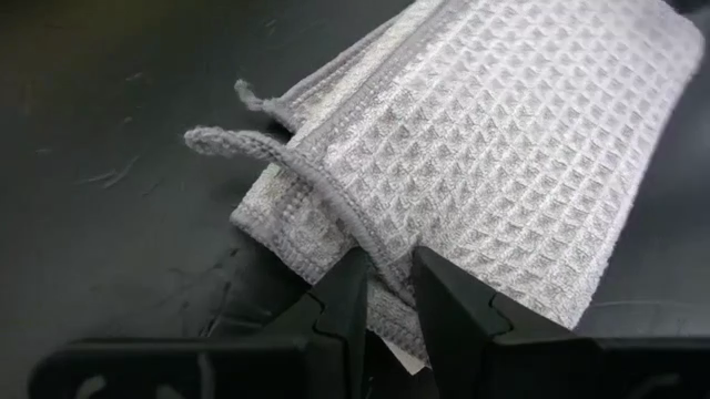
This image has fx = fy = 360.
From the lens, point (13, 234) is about 4 in away.
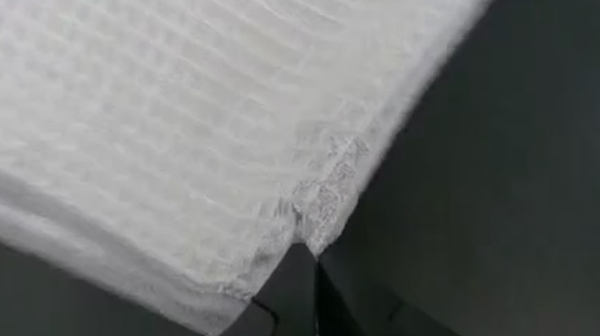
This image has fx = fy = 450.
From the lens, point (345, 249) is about 6 in away.
